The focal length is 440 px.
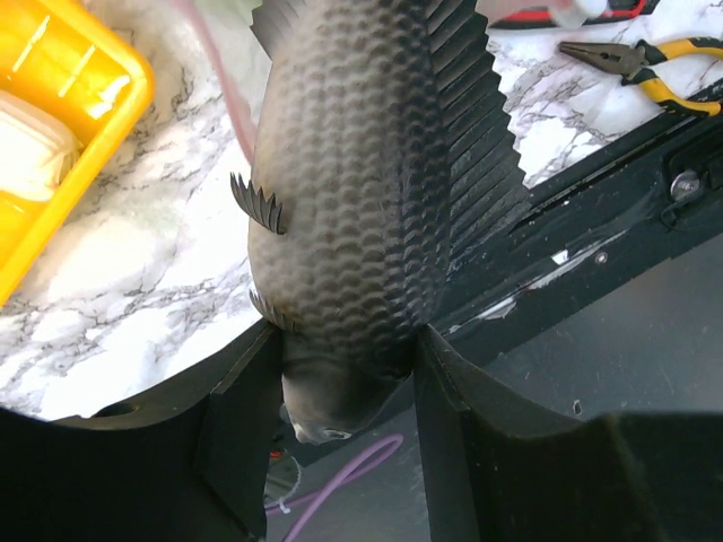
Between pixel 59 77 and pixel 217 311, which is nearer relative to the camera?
pixel 59 77

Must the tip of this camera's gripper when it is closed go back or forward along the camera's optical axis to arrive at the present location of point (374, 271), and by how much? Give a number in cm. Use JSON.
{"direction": "back", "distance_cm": 3.3}

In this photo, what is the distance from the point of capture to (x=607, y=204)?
0.413 m

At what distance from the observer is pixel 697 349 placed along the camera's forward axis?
519mm

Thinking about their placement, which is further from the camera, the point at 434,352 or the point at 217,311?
the point at 217,311

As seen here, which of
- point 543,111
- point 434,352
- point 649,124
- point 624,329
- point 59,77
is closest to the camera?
point 434,352

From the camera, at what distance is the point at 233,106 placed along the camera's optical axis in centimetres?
31.4

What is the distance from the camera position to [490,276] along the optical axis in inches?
16.61

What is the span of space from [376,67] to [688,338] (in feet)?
1.847

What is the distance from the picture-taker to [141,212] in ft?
1.100

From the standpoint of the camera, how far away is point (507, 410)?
0.074 m

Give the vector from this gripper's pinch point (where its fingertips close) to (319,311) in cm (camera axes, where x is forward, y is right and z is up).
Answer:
(-2.8, -0.6, 0.9)

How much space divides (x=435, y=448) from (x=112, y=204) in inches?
12.74

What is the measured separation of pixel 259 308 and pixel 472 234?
0.066 metres

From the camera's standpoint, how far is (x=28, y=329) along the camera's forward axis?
35.6 centimetres

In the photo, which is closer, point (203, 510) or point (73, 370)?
point (203, 510)

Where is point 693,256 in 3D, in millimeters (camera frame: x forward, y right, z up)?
(458, 344, 20)

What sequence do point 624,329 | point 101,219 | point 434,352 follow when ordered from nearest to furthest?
point 434,352 → point 101,219 → point 624,329

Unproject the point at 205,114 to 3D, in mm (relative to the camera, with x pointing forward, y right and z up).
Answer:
(315, -114, 116)

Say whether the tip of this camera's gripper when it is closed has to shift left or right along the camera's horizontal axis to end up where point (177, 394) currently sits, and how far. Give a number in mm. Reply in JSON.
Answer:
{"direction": "left", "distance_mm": 28}

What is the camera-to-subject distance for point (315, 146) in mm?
107

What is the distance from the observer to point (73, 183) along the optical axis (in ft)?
0.846

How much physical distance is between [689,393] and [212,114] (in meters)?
0.628

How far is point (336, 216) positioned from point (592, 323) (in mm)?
443

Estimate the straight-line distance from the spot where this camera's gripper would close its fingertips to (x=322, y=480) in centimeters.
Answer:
40.2

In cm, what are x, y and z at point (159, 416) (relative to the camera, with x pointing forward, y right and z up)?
(6.7, -3.1, -2.1)

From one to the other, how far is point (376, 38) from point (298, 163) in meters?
0.034
